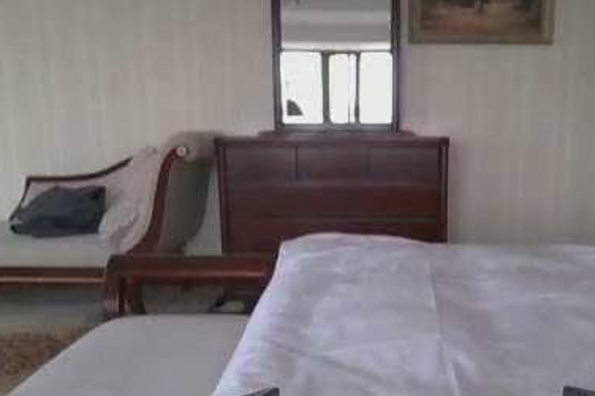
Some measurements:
[request] Estimate the distance between the camera and the dark cloth at pixel 57,213. (in centimetres)
[reply] The dark cloth at pixel 57,213 sits about 300 centimetres away.
[request] how long the dark cloth at pixel 57,213 in real life
(in centimetres)
[reply] Around 45 centimetres, longest side.
[request] Distance of the sheet at pixel 397,344 from the lens in centimetres?
[reply] It's 91 centimetres away.
